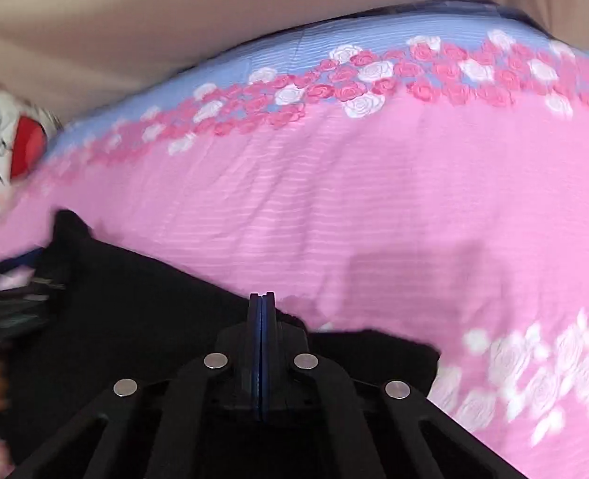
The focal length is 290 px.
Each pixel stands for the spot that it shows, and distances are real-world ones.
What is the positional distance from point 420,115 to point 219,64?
31.0 centimetres

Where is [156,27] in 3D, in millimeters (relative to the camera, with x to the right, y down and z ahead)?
(-171, -275, 267)

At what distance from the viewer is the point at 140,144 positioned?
32.9cm

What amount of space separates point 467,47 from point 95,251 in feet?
1.339

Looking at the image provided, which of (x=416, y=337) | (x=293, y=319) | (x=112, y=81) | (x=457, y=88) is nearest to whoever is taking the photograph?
(x=416, y=337)

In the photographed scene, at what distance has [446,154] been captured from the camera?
0.560ft

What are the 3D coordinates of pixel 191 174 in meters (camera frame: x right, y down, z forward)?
(-0.094, -0.060, 0.248)

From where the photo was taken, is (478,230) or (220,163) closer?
(478,230)

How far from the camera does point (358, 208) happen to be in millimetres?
172

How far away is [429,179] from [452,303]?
8.0 cm

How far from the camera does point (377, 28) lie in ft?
0.881

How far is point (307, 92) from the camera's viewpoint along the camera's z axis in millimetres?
257

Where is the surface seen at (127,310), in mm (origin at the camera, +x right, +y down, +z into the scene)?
(-111, 49, 167)

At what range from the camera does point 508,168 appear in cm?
15.0

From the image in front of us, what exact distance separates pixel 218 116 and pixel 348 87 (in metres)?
0.144

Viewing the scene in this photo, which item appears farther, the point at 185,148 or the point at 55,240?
the point at 185,148

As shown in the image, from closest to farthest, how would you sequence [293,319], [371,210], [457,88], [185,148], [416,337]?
[416,337] → [293,319] → [371,210] → [457,88] → [185,148]

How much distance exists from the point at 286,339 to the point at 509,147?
0.194m

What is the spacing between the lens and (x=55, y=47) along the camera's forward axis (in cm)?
27.0

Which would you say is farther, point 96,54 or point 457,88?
point 96,54

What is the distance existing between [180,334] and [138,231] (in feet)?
0.407

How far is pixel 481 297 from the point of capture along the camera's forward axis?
0.121 meters

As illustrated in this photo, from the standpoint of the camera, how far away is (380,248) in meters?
0.154
